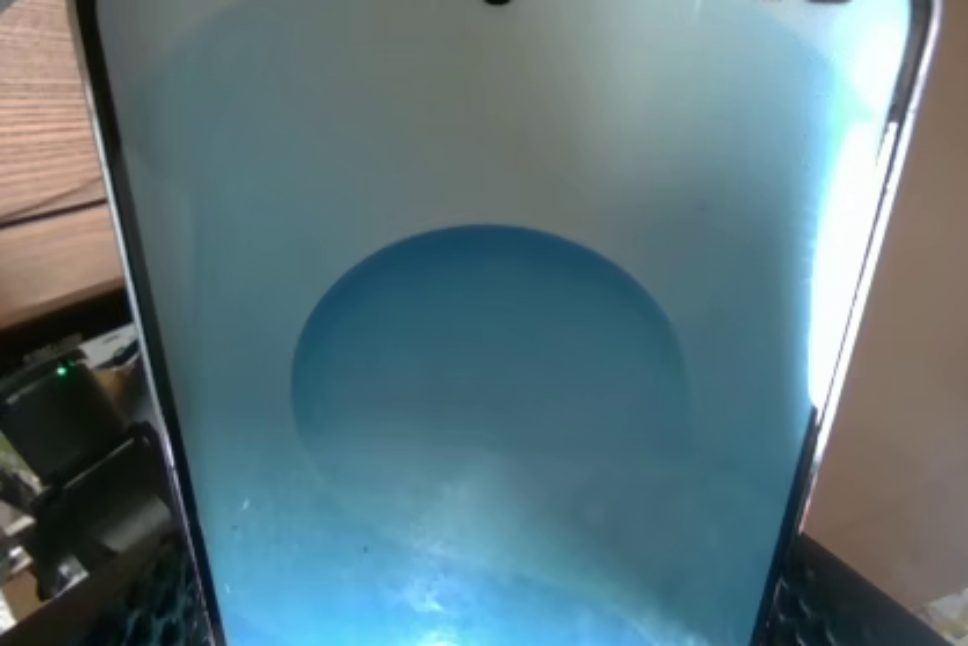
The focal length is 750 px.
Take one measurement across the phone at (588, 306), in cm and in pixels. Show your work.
Actual size ≈ 7.1 cm
Edges: (135, 306), (858, 306)
Size in pixels = 858 - 135 = 723 px
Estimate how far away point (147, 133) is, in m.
0.07
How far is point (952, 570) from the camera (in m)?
0.89
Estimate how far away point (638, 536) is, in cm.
8.6
